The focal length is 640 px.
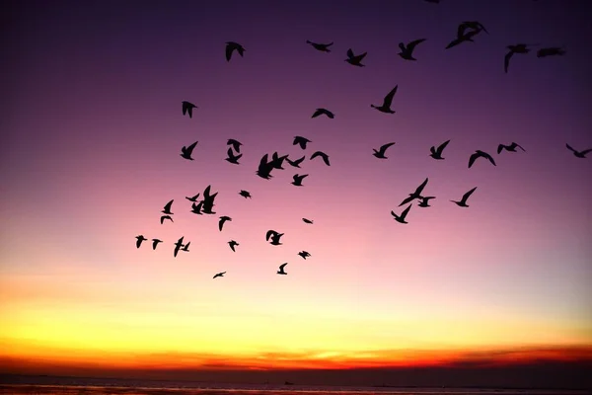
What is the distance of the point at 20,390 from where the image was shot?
69688mm

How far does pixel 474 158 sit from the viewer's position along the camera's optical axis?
77.7 feet

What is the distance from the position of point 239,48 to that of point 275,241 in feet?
28.6

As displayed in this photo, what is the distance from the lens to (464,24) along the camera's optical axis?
18.7 metres

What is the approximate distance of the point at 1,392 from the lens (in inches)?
2387

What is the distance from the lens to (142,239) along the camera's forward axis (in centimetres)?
2967

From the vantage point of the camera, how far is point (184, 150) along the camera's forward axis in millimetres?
24844

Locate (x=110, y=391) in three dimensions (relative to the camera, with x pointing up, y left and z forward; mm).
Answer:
(-23635, 22673, 77875)

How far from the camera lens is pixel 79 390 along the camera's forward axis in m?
79.2

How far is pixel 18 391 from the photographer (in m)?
65.9

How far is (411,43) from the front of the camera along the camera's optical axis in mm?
20125

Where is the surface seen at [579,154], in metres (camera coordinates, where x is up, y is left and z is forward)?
(1.35, -8.94, 20.12)

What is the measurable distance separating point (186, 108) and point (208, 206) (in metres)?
3.99

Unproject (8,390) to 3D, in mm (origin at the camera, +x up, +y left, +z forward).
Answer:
(-20816, 31038, 68938)
